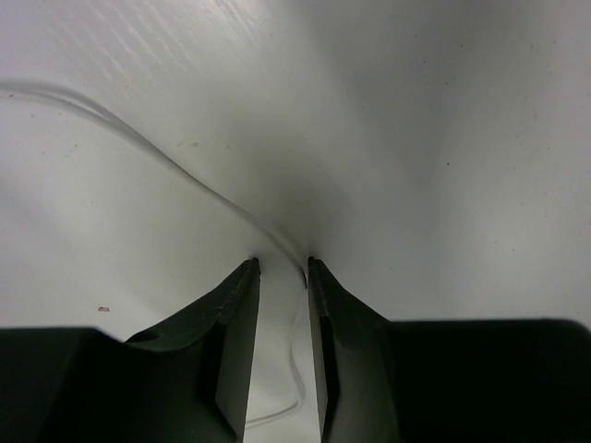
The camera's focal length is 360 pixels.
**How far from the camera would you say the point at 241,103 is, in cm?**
11.2 centimeters

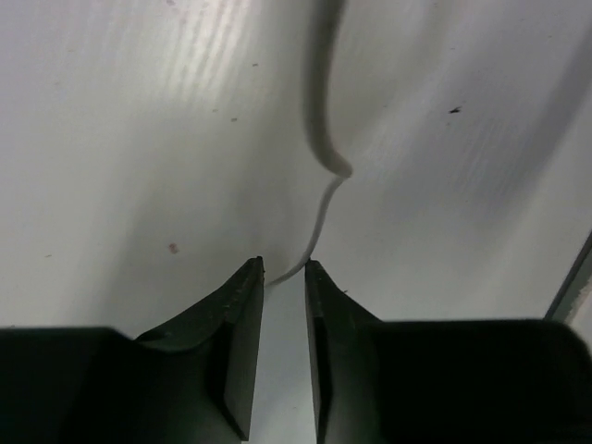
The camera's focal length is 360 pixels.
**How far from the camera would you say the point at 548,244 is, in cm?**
20.2 centimeters

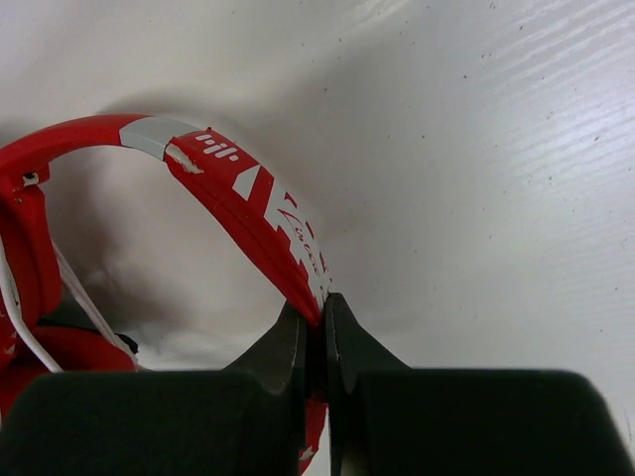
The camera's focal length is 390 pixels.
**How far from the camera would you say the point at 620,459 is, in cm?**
3.0 centimeters

